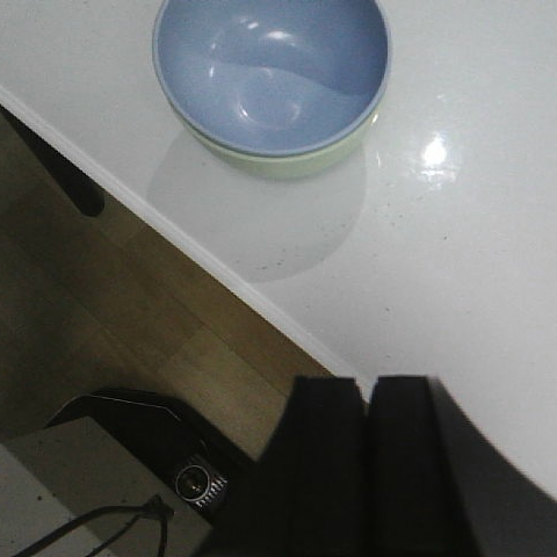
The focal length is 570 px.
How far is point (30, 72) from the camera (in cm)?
40.6
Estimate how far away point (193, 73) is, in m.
0.36
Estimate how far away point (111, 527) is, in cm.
67.2
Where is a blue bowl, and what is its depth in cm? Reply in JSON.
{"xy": [270, 78], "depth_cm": 38.5}
